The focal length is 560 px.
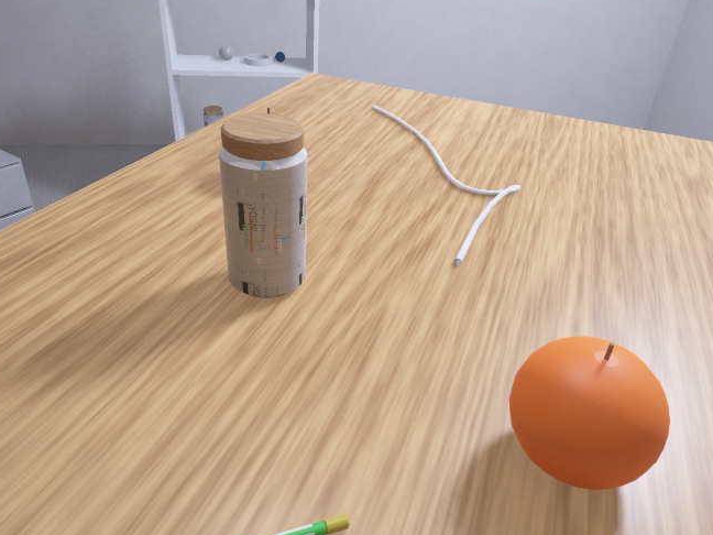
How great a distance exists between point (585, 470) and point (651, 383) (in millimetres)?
56

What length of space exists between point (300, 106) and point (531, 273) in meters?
0.50

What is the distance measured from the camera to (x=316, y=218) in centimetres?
55.7

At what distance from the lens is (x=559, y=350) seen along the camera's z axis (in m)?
0.30

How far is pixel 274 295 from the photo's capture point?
435 mm

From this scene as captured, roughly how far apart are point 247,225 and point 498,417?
0.22 m

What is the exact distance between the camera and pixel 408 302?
17.68 inches

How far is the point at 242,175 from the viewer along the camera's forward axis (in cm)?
38.0

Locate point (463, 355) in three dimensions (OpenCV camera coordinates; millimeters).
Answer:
(77, 63, 400)

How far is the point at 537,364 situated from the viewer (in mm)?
301

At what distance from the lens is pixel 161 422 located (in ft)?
1.10

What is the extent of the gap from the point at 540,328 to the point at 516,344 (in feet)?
0.10

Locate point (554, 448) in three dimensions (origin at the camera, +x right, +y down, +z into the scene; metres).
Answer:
(0.101, 0.092, 0.281)

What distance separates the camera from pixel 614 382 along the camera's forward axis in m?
0.28

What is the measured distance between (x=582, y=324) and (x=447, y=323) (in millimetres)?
110

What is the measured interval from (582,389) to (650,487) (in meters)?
0.09

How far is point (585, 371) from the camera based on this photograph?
0.28 meters

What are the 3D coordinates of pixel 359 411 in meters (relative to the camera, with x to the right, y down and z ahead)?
(0.002, 0.090, 0.350)
